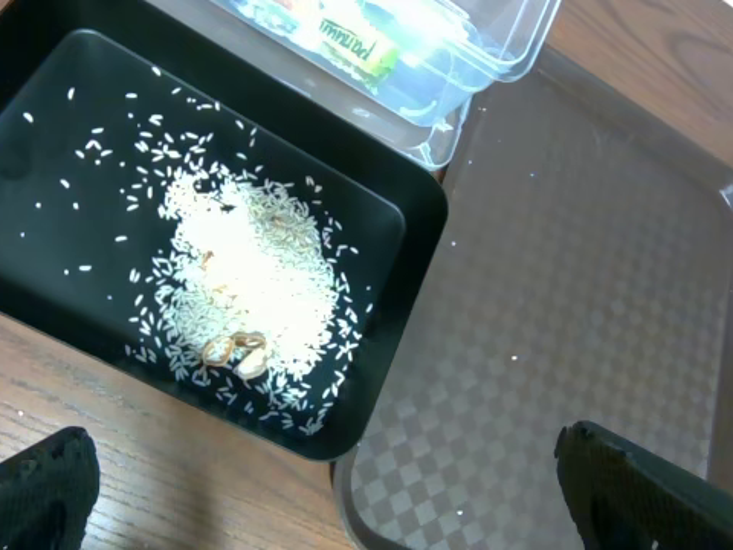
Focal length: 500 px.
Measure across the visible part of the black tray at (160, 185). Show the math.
True span ≈ 19.2 cm
Edges: (82, 350), (225, 51)
Apparent span = sqrt((225 - 82)^2 + (350 - 51)^2) = 331 px
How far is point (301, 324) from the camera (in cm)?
30.7
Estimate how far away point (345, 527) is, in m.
0.285
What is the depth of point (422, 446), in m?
0.314
